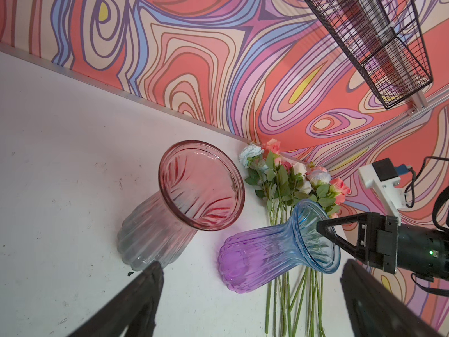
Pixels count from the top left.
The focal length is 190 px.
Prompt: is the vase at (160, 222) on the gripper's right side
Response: No

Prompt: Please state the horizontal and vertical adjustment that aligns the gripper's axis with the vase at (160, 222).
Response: 10.4 centimeters to the left / 6.6 centimeters down

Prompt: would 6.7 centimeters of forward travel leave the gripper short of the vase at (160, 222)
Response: Yes

